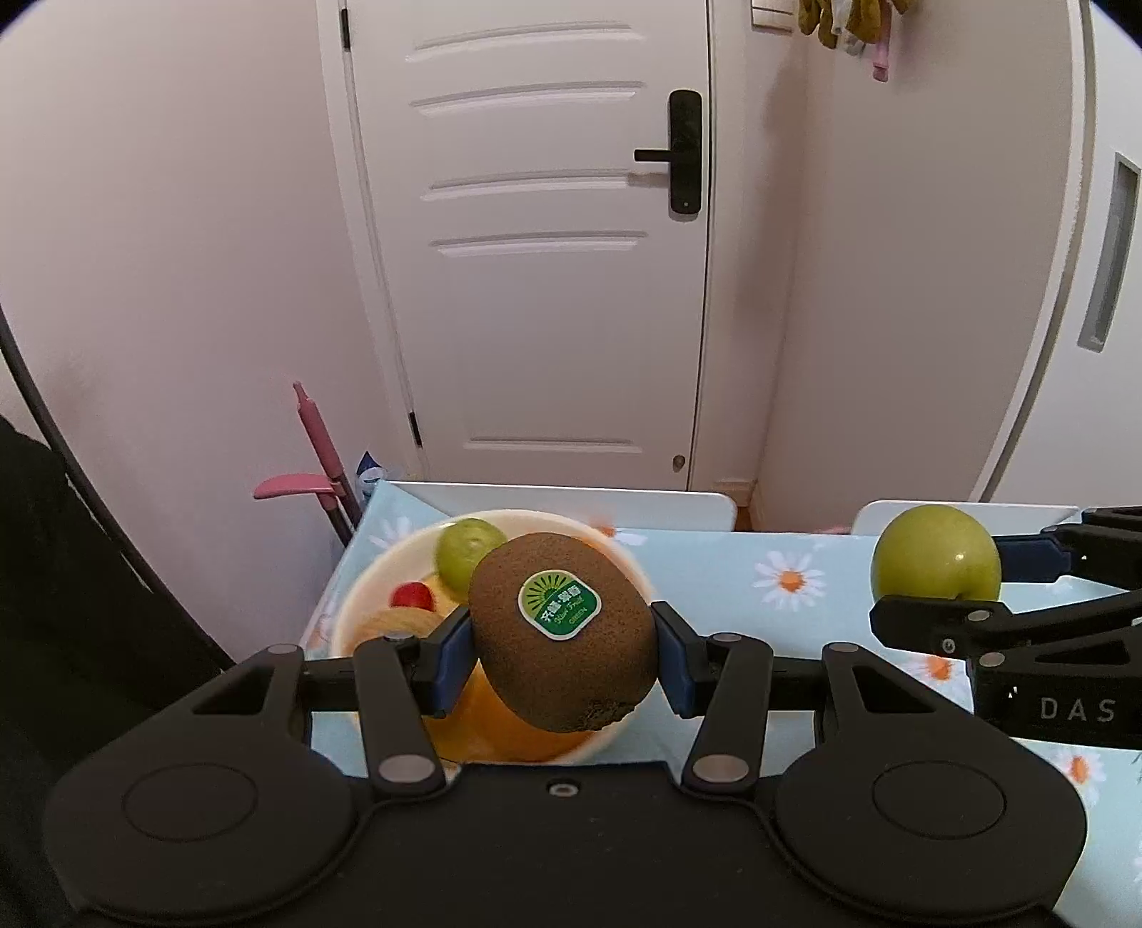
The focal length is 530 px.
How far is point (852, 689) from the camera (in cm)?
7.7
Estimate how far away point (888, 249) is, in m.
0.586
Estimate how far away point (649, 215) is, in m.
1.027
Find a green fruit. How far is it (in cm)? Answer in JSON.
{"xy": [933, 552], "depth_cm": 14.9}
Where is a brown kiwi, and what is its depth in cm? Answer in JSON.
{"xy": [580, 681], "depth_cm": 12.3}
